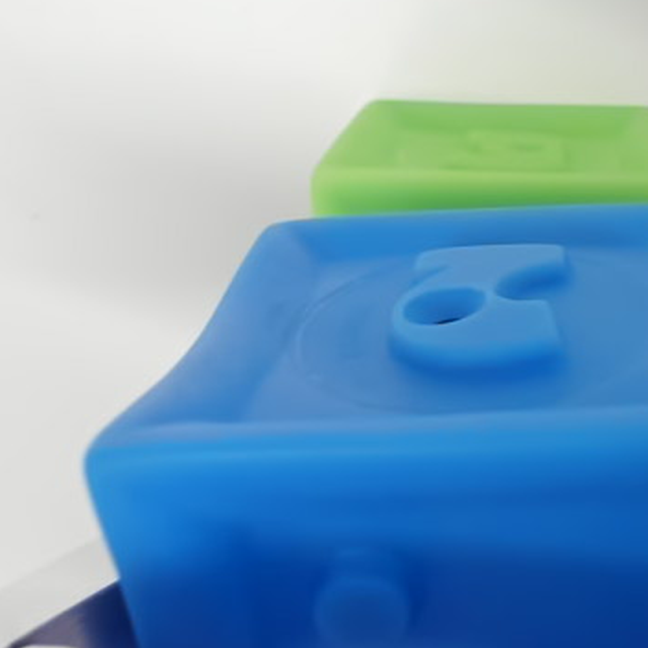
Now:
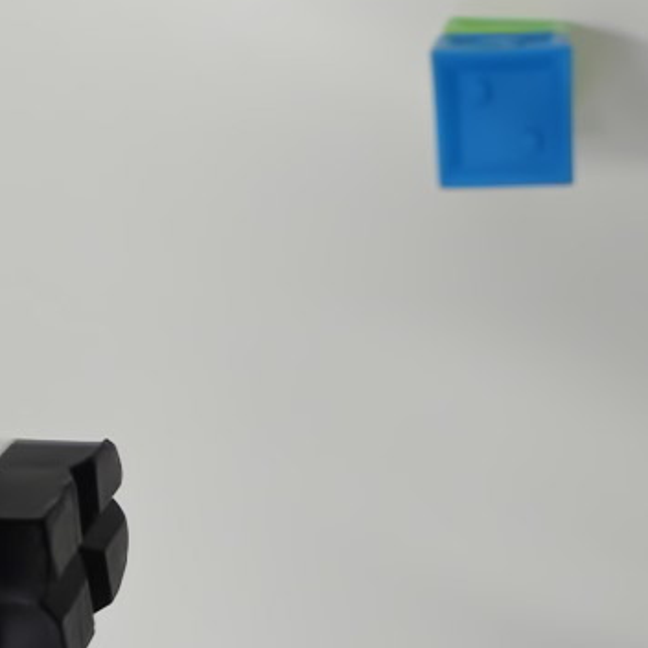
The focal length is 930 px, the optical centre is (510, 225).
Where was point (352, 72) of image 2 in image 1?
[126, 234]
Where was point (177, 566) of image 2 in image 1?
out of view
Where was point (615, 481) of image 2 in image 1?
out of view
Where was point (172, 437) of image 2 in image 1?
out of view
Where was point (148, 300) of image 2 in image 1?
out of view
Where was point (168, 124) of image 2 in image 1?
out of view
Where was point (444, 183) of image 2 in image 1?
out of view
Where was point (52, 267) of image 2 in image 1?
out of view
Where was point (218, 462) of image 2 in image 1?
out of view
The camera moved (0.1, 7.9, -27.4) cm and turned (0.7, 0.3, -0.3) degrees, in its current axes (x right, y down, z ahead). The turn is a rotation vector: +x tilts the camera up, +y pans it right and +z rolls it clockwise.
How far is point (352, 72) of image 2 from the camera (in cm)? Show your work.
Same point in image 1: (126, 234)
Lens distortion: small
With the camera's turn undone = (126, 234) rotated by (-0.7, -0.3, 0.3) degrees = (120, 243)
Shift in x = 120 - 352 = -232 px
Pixels from centre = 120 - 510 = -390 px
Depth = (focal length * move right - pixels from centre * move ahead) / shift = (930 * 0.1 - (-390) * (-27.4)) / (-232) = (93 - 10686) / (-232) = -10593 / (-232) = 45.7 cm
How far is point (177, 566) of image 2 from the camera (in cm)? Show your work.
Same point in image 1: out of view, so can't triangulate
Depth by eye ~ 53.4 cm
